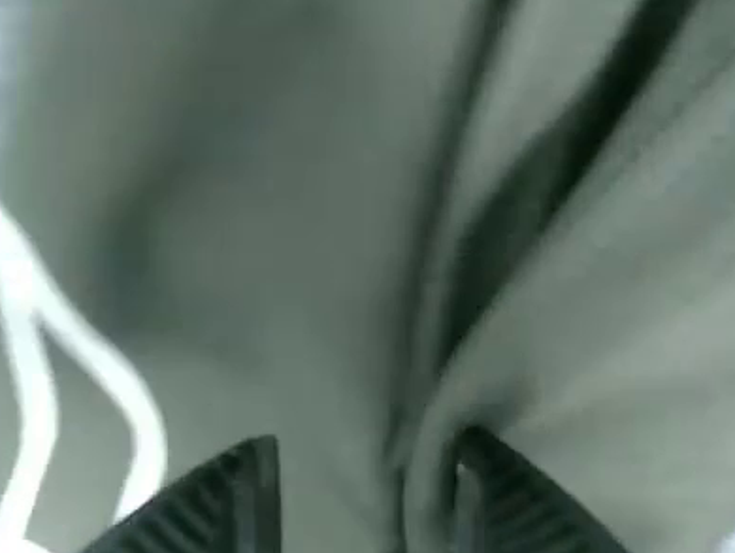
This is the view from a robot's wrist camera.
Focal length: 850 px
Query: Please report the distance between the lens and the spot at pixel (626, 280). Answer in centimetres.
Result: 12.6cm
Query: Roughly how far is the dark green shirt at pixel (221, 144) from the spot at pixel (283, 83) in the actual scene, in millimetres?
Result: 13mm
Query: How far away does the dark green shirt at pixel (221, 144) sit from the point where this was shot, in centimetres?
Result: 12.5cm
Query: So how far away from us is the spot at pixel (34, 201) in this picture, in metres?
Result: 0.131m
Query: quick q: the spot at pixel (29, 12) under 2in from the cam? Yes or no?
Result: no
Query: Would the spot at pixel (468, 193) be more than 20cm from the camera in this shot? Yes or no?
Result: no
